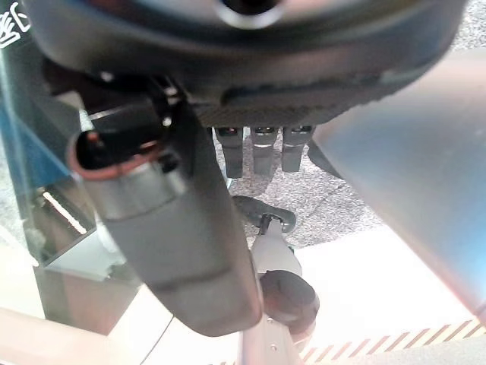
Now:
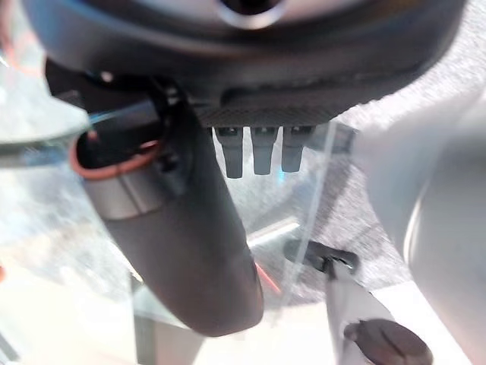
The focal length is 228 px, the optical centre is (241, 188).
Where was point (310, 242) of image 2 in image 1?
[251, 199]
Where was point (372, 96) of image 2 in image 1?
on the gripper
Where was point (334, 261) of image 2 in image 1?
[271, 219]
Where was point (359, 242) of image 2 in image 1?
[298, 202]
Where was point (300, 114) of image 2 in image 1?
on the gripper
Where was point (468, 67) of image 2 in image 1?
hidden
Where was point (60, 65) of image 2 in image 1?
on the gripper
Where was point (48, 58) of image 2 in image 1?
on the gripper
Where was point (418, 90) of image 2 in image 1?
hidden
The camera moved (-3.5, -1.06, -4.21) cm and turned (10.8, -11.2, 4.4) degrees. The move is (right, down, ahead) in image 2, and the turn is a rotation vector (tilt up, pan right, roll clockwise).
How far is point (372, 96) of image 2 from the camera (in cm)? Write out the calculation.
Same point in image 1: it moves with the camera, so can't triangulate
Depth by eye ≈ 6.1 cm
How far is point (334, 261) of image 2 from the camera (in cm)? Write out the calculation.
Same point in image 1: (271, 219)
Lens distortion: small
With the camera's turn undone = (271, 219) rotated by (-10.8, 11.2, -4.4) degrees = (325, 263)
Shift in x = 325 − 334 = -9 px, too small to triangulate
Depth by eye ≈ 57.5 cm
